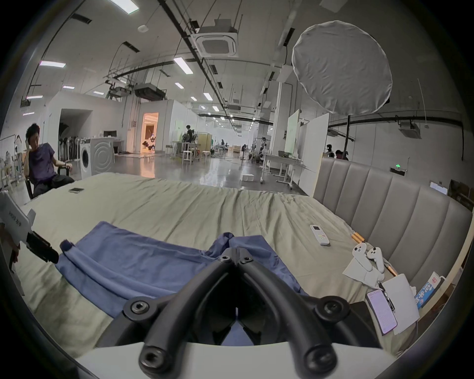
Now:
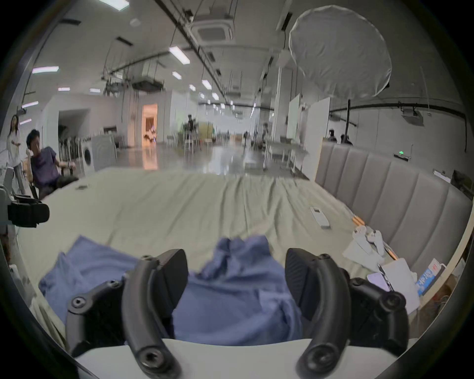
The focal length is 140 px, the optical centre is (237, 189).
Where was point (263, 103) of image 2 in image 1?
[262, 117]
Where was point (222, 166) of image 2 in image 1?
[219, 177]
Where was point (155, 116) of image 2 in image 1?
[155, 124]
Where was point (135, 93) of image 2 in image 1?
[137, 99]
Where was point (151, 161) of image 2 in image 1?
[149, 168]
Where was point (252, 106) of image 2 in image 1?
[251, 120]
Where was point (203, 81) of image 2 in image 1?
[204, 93]
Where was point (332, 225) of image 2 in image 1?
[332, 242]
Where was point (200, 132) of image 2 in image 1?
[199, 142]
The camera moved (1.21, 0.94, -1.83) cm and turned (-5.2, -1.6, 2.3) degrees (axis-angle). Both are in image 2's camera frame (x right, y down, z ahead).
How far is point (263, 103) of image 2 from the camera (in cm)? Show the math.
Same point in image 1: (262, 117)
Lens distortion: too large to triangulate
Depth by eye ≈ 629.7 cm
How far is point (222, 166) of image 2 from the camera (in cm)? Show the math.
Same point in image 1: (219, 177)
Lens distortion: small
Without the rotation = (219, 177) rotated by (5.2, 1.6, -2.3) degrees = (222, 165)
Parallax in y = 165 - 166 = -1 px, too small to triangulate
Depth by eye ≈ 343.3 cm
